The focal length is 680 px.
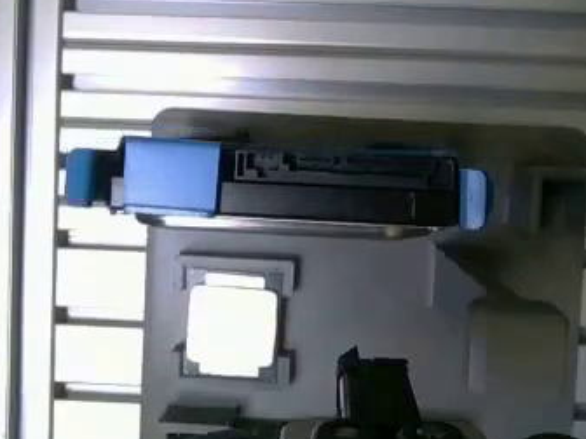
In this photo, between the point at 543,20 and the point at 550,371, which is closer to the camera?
the point at 550,371

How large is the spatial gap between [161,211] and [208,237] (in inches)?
5.97

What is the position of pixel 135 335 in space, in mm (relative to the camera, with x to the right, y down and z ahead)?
(-80, 59, 357)

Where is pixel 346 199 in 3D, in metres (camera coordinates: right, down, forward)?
(0.015, -0.006, 0.190)

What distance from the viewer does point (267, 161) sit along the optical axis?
19.2 centimetres

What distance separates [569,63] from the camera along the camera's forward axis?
0.330 metres

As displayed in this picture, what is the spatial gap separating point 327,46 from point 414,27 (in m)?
0.045

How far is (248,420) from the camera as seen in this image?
34.7cm

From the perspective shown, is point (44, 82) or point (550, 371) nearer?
point (550, 371)

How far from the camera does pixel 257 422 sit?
0.346m

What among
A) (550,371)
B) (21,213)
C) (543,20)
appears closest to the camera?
(550,371)

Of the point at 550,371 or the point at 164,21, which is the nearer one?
the point at 550,371

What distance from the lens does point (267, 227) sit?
0.200m

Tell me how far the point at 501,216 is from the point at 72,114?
222 millimetres

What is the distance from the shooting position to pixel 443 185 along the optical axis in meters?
0.188

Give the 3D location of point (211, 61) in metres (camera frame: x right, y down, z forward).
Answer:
(-0.041, -0.080, 0.341)

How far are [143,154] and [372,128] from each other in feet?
0.564

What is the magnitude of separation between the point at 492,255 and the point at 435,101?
81mm

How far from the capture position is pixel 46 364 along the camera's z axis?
36.2cm

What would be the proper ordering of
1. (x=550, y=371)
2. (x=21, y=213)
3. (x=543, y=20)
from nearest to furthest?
(x=550, y=371) → (x=543, y=20) → (x=21, y=213)

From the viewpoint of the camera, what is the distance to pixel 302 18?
33.7cm

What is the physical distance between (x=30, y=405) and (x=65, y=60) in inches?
7.05

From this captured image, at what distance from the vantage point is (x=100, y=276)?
35.6 centimetres
